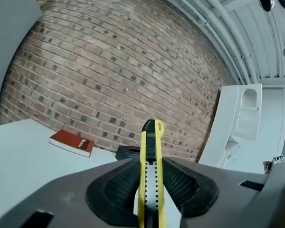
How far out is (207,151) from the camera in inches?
36.19

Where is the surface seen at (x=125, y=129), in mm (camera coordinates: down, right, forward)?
(121, -126, 680)

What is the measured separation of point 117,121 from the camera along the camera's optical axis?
25.66 inches

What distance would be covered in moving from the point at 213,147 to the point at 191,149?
0.269 m

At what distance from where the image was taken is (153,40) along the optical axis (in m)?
0.675

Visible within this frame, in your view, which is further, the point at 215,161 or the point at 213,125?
the point at 213,125

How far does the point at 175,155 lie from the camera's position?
888 mm

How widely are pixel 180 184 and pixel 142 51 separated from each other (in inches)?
32.46

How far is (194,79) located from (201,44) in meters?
0.564

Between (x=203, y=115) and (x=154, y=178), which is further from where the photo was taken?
(x=203, y=115)

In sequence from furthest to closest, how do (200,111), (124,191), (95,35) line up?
(200,111), (95,35), (124,191)

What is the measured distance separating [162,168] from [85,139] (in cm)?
63.4

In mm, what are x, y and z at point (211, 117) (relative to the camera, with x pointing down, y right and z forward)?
(47, 929, 1063)

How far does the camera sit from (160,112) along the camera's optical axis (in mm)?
769

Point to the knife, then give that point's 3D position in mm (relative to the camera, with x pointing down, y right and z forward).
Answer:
(150, 182), at (77, 8, 88)

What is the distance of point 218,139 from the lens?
2.817ft

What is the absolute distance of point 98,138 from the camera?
61.4cm

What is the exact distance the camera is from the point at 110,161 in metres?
0.511
